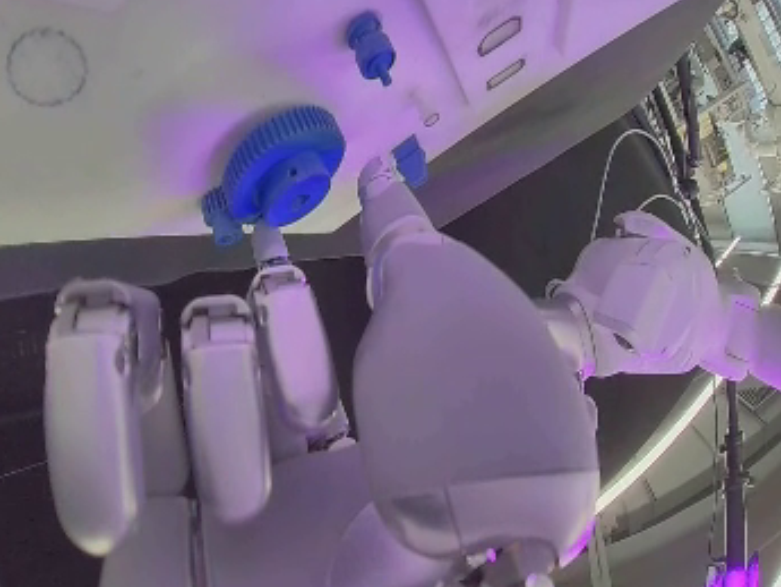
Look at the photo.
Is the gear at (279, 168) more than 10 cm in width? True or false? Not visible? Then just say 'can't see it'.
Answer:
false
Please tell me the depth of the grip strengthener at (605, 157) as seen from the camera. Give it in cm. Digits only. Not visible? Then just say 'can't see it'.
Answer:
can't see it
